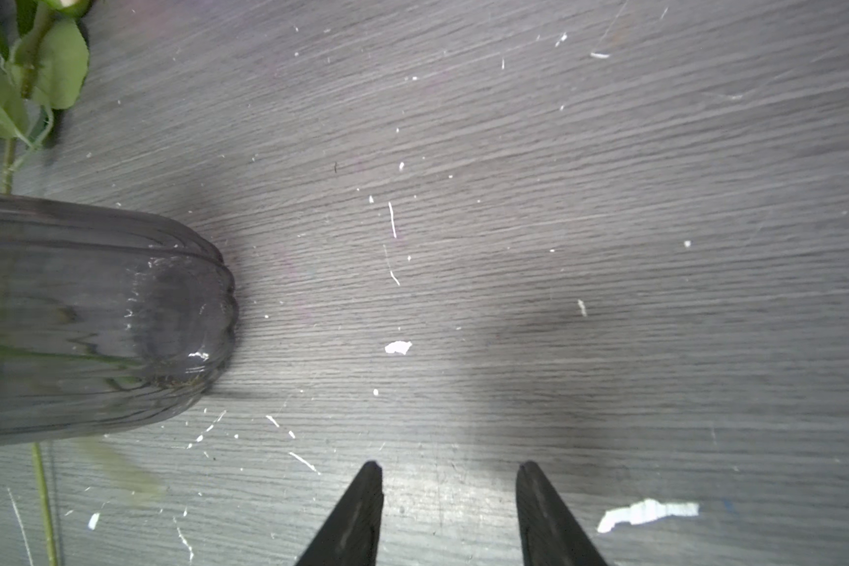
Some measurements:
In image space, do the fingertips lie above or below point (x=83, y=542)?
above
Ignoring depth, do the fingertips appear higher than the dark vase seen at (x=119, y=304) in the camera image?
no
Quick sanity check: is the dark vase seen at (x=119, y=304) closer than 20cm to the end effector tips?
yes
